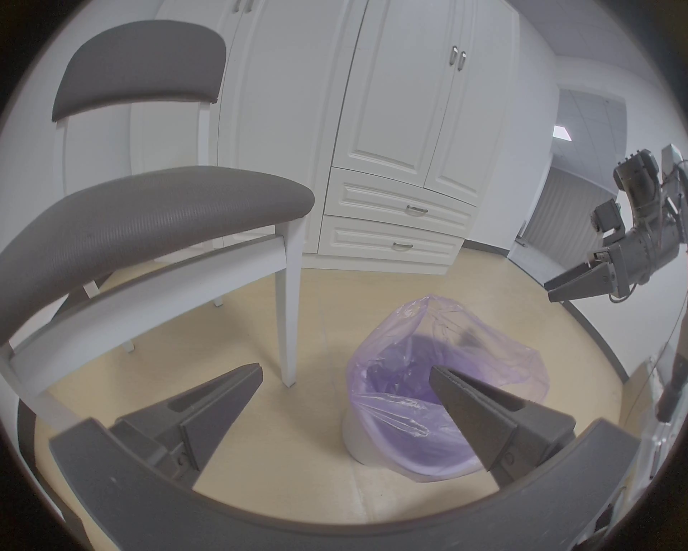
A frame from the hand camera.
Relative to the camera, the surface at (373, 159) sits at a depth of 61.0cm.
From the lens, the surface at (236, 266) is about 16.0cm away.
From where the picture was taken, the surface at (413, 210) is about 75.1cm away.
From the camera's viewpoint, the closer of the surface at (443, 162) and the surface at (190, 164) is the surface at (190, 164).
The camera sees the surface at (358, 145) at a depth of 57.1cm.
The distance between the lens and the surface at (484, 190) is 75.8cm.
The real-world distance between the surface at (484, 190) and the surface at (443, 162) is approximately 31.8cm.
